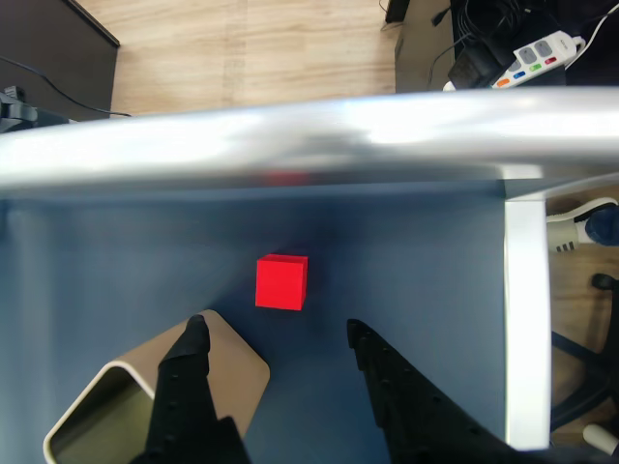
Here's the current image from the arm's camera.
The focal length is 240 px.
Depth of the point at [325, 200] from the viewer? Roughly 160 millimeters.
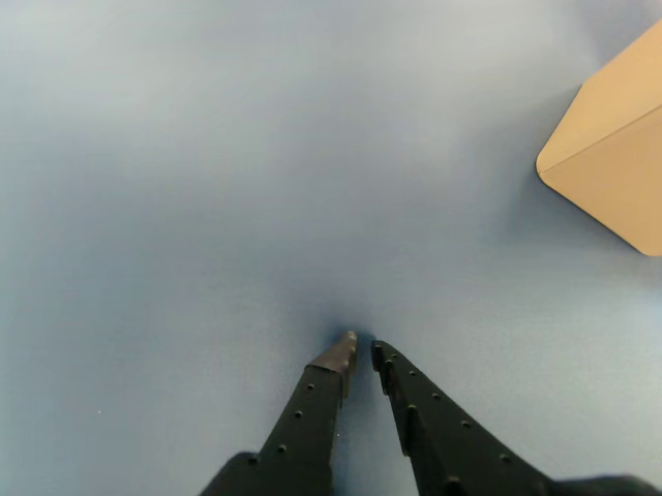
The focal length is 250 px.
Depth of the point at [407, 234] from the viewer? Roughly 129 millimeters.
